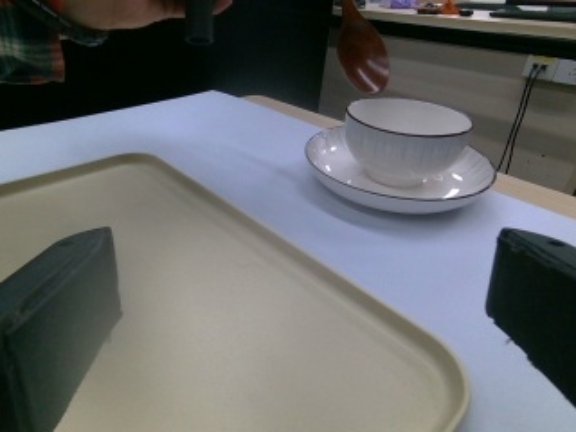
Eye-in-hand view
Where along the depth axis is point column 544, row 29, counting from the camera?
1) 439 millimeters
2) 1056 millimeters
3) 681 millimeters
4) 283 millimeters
2
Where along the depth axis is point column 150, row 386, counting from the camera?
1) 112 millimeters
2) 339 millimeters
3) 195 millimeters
3
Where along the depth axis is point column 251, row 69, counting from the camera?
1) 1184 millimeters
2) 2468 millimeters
1
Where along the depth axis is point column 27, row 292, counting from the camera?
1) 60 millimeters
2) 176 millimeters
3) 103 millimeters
1
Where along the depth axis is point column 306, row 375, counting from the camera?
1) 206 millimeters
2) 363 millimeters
1
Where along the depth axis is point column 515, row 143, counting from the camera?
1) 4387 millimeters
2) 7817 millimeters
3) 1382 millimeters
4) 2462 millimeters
3
